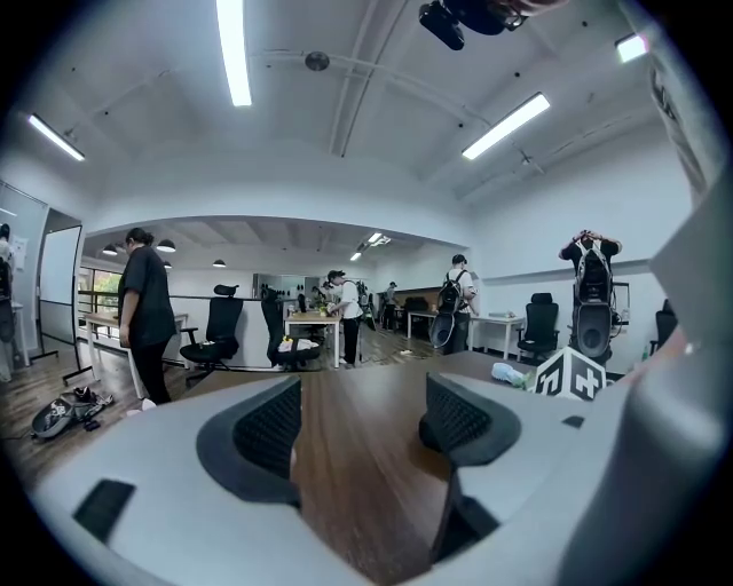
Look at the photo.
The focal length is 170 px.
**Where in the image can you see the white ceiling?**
(368, 150)

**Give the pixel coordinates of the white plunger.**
I can't find the white plunger in this picture.

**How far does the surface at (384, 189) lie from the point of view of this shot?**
2.60 metres

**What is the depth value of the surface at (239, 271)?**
4.85 metres

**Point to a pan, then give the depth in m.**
This photo doesn't show any pan.

